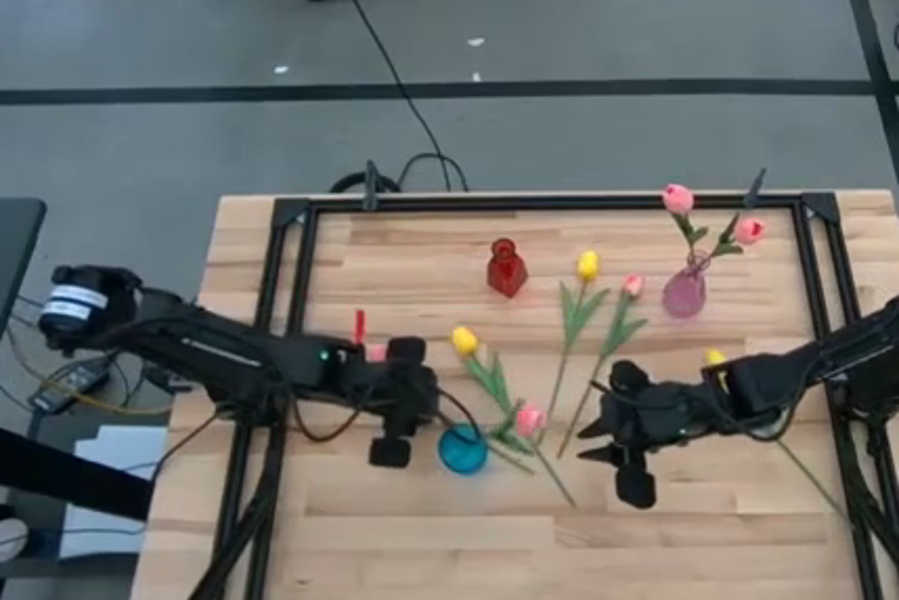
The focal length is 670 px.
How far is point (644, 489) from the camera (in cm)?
80.3
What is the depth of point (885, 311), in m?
0.685
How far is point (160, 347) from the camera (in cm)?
78.6
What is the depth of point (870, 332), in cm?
69.1
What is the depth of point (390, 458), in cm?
92.2
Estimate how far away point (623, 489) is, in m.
0.792
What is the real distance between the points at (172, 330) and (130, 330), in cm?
3.8
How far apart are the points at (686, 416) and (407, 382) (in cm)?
34.8
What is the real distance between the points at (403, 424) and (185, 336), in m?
0.326
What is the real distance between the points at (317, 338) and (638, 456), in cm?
42.6
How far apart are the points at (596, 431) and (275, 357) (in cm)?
41.6
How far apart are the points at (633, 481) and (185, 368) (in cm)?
56.4
